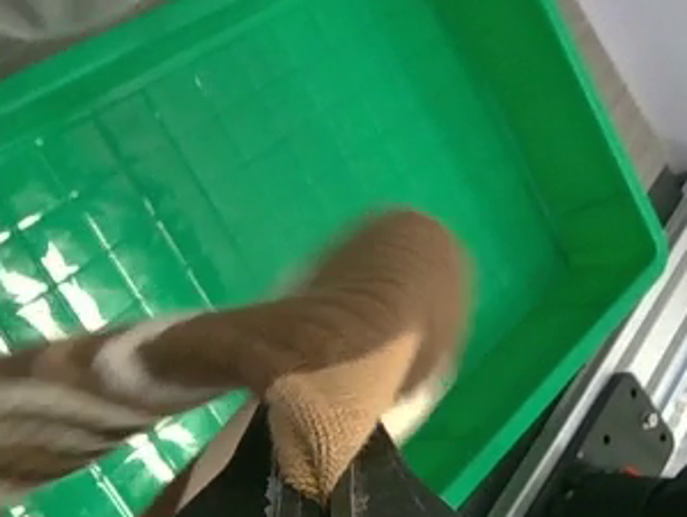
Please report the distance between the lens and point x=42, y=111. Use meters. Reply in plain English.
Point x=42, y=111 lies at roughly 0.345 m from the camera.
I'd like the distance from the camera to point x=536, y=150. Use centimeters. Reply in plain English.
In camera coordinates, point x=536, y=150 has a depth of 53.3 cm.
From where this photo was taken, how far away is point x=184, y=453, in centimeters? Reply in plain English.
The camera is separated from point x=184, y=453 by 38.8 cm.
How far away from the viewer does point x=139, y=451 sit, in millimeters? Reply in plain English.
Point x=139, y=451 is at a depth of 375 mm.
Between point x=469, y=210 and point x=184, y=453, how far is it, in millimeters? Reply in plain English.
The direct distance between point x=184, y=453 and point x=469, y=210 works out to 220 mm.
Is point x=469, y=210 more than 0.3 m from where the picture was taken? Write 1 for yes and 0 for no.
1
